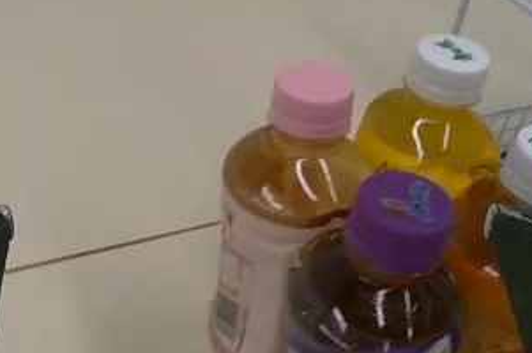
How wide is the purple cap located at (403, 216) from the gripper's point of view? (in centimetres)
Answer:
About 2.8 cm.
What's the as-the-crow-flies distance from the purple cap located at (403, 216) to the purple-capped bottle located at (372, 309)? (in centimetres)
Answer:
Straight line: 3.3 cm.
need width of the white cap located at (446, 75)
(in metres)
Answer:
Best guess: 0.027 m.
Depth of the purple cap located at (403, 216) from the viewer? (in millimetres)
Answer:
197 mm, roughly.
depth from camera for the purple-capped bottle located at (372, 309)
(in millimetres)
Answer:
Approximately 210 mm.
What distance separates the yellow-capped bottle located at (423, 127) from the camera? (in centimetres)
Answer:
About 27.3 cm from the camera.
